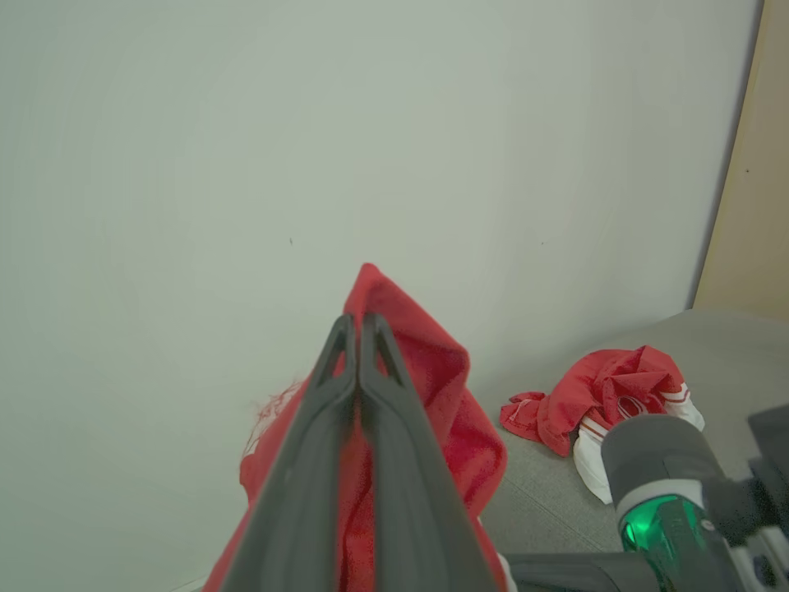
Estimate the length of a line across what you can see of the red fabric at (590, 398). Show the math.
Actual span: about 22.3 cm
Edges: (514, 433), (673, 362)
Span in the image = sqrt((673 - 514)^2 + (433 - 362)^2) = 174 px
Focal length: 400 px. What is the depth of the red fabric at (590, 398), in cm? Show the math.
Distance = focal length * actual span / span in the image = 400 * 22.3 / 174 = 51.3 cm
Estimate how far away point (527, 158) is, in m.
0.74
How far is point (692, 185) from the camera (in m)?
1.12
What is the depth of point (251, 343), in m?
0.56
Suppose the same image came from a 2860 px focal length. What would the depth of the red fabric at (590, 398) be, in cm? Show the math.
Distance = focal length * actual span / span in the image = 2860 * 22.3 / 174 = 366.5 cm
